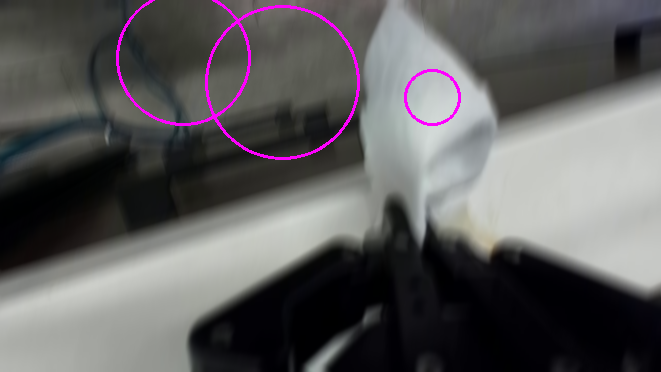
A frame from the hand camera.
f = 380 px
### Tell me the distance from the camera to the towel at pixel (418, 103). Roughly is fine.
about 0.14 m

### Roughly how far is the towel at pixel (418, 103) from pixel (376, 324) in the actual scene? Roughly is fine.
about 0.08 m

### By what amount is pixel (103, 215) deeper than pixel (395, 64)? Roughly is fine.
about 0.21 m

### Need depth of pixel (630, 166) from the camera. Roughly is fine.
about 0.24 m

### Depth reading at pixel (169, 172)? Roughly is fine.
about 0.27 m

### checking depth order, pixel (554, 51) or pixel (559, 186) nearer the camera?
pixel (559, 186)

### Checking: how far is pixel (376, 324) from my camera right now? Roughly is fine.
about 0.09 m

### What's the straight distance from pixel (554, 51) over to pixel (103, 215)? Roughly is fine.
about 1.00 m

